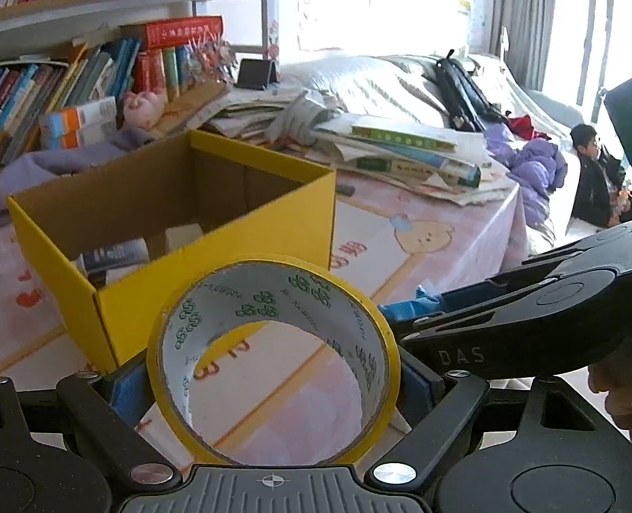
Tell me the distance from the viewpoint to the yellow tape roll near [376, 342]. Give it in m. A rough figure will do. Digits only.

0.13

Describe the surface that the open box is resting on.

It is resting on a table covered with a pale pink patterned cloth.

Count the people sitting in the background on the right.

One person

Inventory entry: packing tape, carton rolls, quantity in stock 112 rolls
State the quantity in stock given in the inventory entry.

112 rolls

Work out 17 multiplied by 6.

102

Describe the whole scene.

A black gripper is holding a roll of tape in front of an open yellow box on a table with a pink patterned cover. Books, a pink piggy figure and stacks of papers are on and around the table. Behind it are a bed with a dark backpack on it, bright windows and a seated person.

